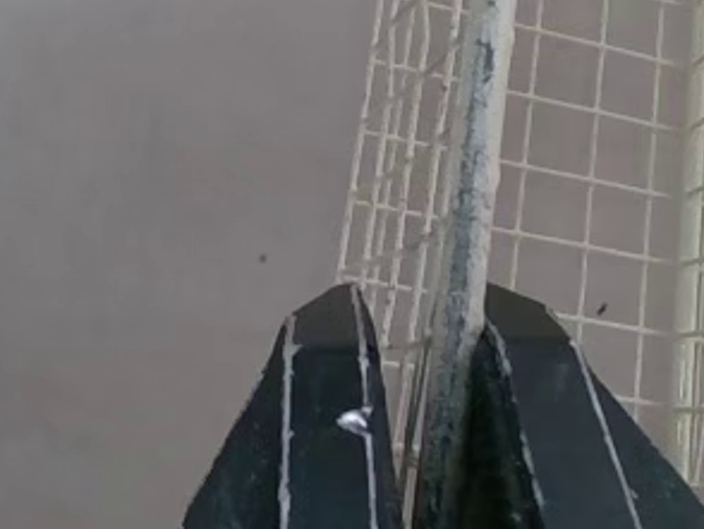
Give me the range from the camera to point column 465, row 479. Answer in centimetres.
about 7.9 centimetres
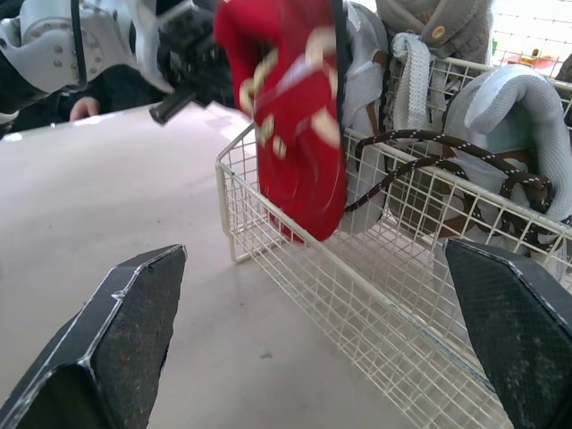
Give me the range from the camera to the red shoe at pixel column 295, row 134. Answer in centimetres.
about 19.9 centimetres
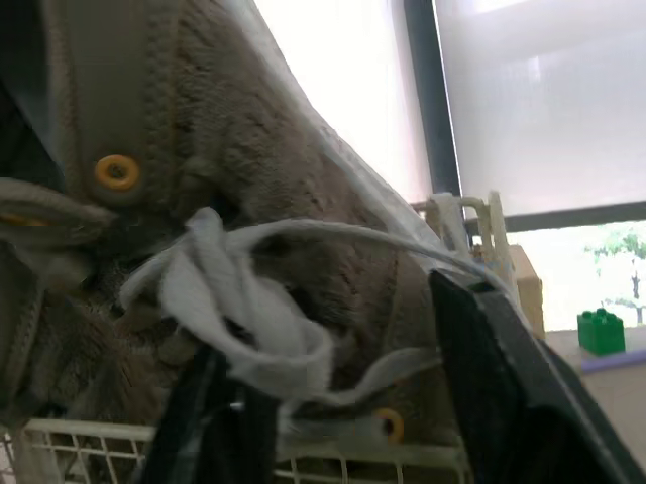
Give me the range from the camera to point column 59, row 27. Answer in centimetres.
about 7.7 centimetres
